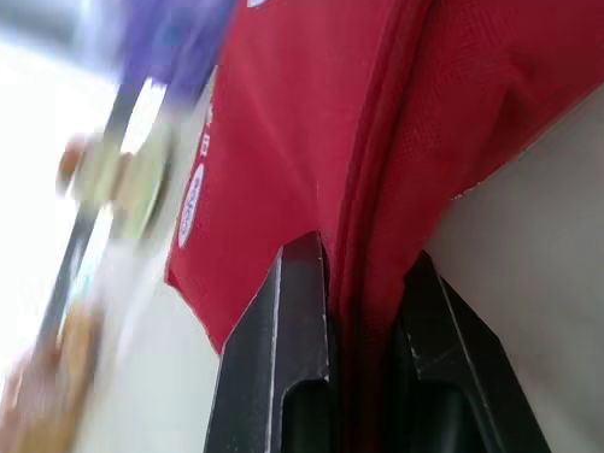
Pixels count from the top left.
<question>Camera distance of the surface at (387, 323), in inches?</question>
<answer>2.6 inches</answer>
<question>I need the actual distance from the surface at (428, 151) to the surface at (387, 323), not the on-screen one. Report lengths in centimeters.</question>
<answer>2.5 centimeters</answer>
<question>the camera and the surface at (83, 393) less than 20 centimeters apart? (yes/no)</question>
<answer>No</answer>
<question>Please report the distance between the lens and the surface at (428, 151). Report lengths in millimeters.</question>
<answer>65 millimeters</answer>
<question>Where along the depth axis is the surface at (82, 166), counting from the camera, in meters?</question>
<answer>0.391 meters</answer>
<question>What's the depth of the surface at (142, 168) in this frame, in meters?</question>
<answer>0.389 meters</answer>
